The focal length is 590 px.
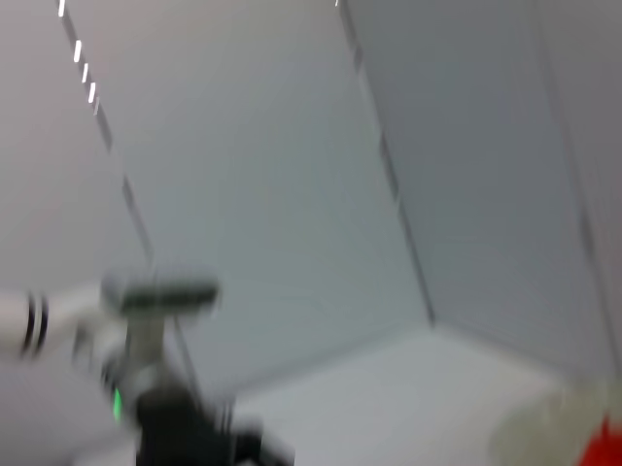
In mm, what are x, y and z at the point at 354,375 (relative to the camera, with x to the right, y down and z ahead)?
(51, 196, 820)

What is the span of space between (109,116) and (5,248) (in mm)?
222

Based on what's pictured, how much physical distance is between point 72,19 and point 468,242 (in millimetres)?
609

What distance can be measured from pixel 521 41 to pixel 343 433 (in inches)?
17.97

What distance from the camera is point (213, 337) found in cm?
89.5

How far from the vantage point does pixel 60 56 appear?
30.92 inches

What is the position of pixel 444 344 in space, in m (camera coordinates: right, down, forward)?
(0.182, 0.157, 0.845)

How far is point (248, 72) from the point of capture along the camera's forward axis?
865 millimetres

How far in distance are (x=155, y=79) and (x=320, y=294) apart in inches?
15.88

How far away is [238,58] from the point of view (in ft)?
2.820

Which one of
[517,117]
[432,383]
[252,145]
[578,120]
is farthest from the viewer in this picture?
[252,145]

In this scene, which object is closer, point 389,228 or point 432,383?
point 432,383

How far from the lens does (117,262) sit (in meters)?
0.830

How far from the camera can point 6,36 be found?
2.504ft

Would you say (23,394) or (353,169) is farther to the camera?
(353,169)

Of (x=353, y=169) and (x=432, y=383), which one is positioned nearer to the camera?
(x=432, y=383)

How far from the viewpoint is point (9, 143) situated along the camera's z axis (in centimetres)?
77.4

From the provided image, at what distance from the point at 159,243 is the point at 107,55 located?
266mm

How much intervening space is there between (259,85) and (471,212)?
0.359m

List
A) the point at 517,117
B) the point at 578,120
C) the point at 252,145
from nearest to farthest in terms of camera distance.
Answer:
the point at 578,120
the point at 517,117
the point at 252,145

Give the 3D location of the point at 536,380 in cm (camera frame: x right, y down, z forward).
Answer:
(24.8, 16.5, 67.1)

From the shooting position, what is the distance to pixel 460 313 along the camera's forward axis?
0.905 m

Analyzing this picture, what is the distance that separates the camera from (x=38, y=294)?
0.799 meters
